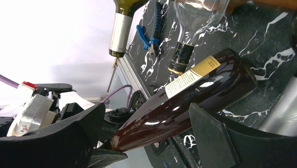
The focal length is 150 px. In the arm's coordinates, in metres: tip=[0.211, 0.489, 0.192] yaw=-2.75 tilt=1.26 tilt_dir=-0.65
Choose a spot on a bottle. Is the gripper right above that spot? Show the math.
Bottle: pixel (196, 91)
Where the gripper would land: (236, 102)
Gap right in the picture ≈ -0.003 m
Gap up in the picture ≈ 0.015 m
Picture right, in the arm's axes = (cos(yaw), sin(yaw)) = (cos(-2.75), sin(-2.75)) = (-0.924, -0.382)
Picture up, in the arm's axes = (-sin(yaw), cos(yaw)) = (0.382, -0.924)
Move = gap right · picture right + gap up · picture up = -0.003 · (-0.924, -0.382) + 0.015 · (0.382, -0.924) = (0.009, -0.013) m
New position = tip + move = (0.211, 0.489) + (0.009, -0.013) = (0.220, 0.476) m
Distance to move = √(0.009² + (-0.013)²) = 0.016 m
Lined up (within 0.02 m)? 0.016 < 0.02, so yes
